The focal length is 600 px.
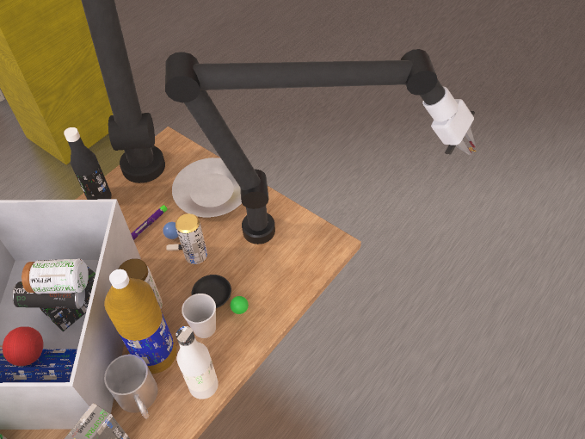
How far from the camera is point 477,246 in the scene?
7.581 ft

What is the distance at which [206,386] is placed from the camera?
3.881ft

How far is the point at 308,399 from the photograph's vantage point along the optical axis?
1968 millimetres

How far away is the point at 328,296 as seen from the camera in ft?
7.207

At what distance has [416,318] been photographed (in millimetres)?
2133

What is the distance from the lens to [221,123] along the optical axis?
1.161 meters

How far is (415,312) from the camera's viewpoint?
214.7 centimetres

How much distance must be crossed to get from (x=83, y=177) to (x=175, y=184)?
0.729ft

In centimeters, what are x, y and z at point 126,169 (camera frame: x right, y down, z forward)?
(-42.4, -12.9, 155.8)

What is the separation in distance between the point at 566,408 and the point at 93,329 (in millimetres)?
1542

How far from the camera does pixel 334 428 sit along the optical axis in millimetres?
1910

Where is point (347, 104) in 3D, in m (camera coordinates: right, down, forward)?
(0.259, -0.535, 2.806)

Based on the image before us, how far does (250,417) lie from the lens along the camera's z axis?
1.938m

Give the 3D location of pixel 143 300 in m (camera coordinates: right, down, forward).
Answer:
(-0.264, 0.144, 1.077)

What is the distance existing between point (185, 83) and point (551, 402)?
62.56 inches

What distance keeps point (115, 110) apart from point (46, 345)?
0.550 m

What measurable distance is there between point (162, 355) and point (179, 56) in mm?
583
